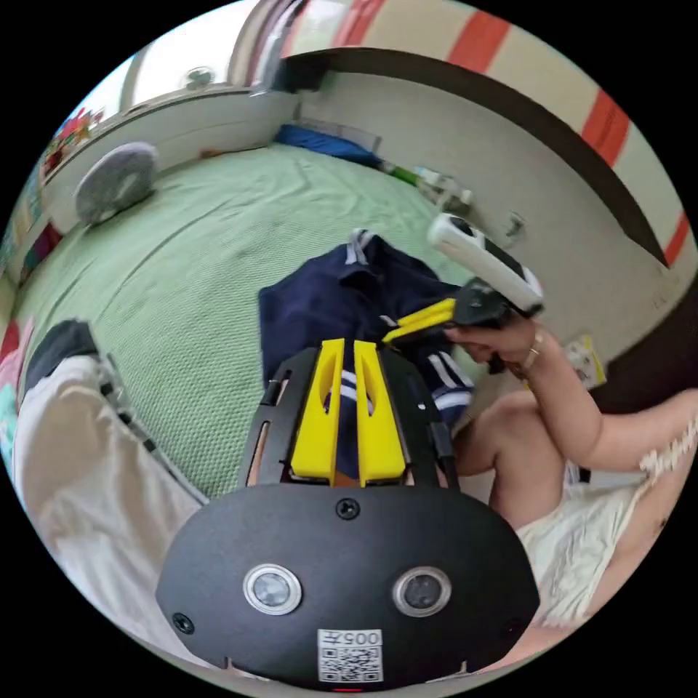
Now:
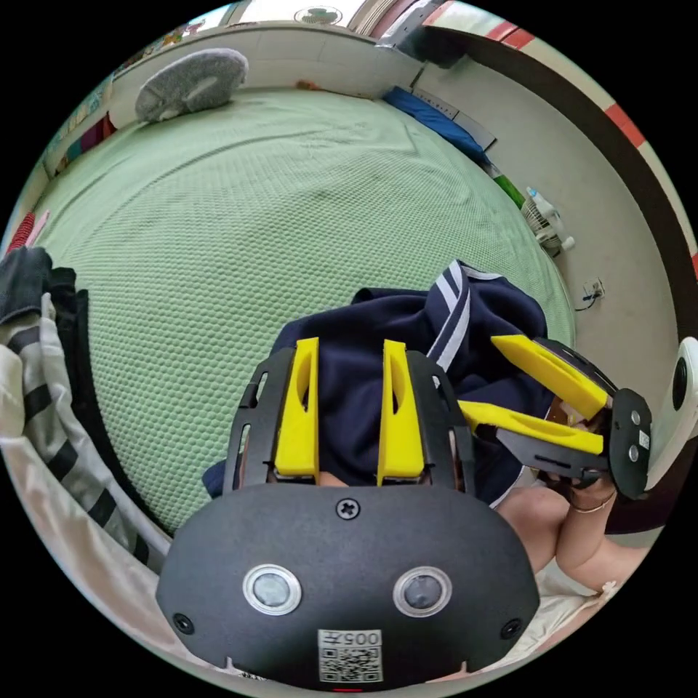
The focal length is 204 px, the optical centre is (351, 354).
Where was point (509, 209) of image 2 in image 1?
[402, 194]
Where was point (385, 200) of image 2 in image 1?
[287, 238]
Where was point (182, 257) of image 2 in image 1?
[171, 319]
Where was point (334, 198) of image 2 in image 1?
[251, 252]
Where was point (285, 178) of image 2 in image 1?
[217, 250]
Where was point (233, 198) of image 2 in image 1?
[188, 275]
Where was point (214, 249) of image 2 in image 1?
[189, 309]
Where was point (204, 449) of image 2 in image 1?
[212, 421]
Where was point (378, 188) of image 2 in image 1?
[280, 232]
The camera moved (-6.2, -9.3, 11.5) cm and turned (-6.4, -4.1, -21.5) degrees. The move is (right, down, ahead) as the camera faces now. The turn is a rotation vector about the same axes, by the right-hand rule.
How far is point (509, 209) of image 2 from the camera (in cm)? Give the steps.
In image 1: (402, 194)
Lens distortion: too large to triangulate
Depth ~ 53.7 cm
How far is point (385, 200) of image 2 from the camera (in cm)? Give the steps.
In image 1: (287, 238)
Lens distortion: too large to triangulate
Depth ~ 28.4 cm
